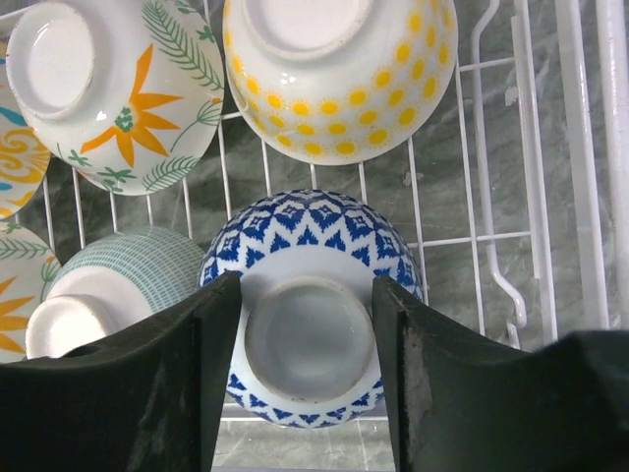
* **the dish rack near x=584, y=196 lateral position vs fingertips:** 91 millimetres to the right
* **the blue-patterned bowl near x=309, y=250 L-R distance from jaws:** 2 millimetres to the left
* **the blue-patterned bowl near x=309, y=250 forward separation from fingertips along the gripper's axis:** 11 millimetres
* **the yellow-dotted bowl near x=335, y=79 depth from viewpoint:** 155 millimetres
* **side shift to align with the yellow-dotted bowl near x=335, y=79:** 8 millimetres to the right
